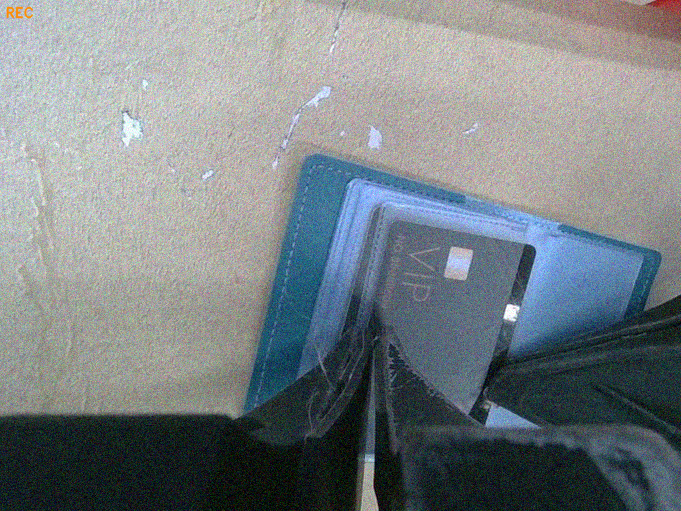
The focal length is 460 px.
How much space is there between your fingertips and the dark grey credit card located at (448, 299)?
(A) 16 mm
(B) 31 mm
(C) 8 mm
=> (B) 31 mm
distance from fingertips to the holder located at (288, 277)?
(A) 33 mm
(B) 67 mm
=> (A) 33 mm
